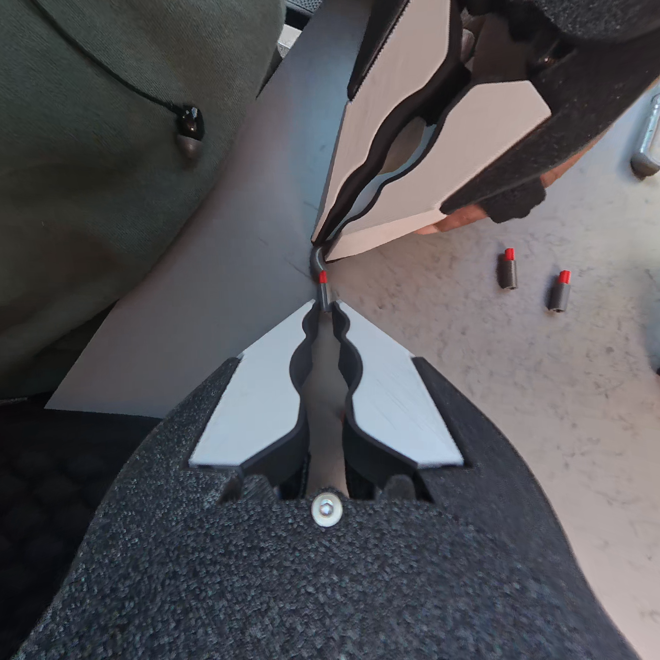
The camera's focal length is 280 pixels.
Input: What's the z-distance of the spot at (510, 472) from the camera, in cm? No need to be exact.
Output: It's 6 cm away.
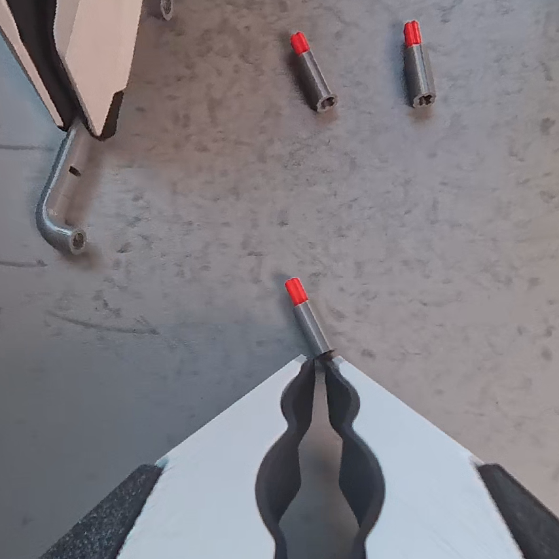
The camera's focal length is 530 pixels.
Input: What's the z-distance of the spot at (97, 141) from the camera, in cm? No need to be exact.
Output: It's 19 cm away.
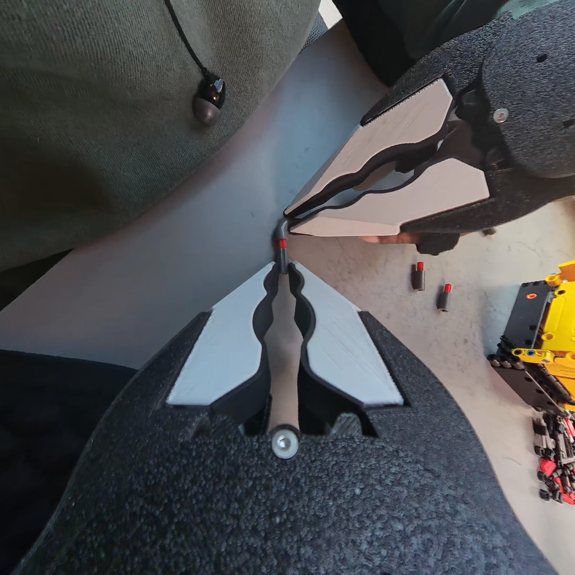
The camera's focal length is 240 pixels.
Input: What's the z-distance of the spot at (556, 349) from the camera, in cm? No need to be exact.
Output: It's 18 cm away.
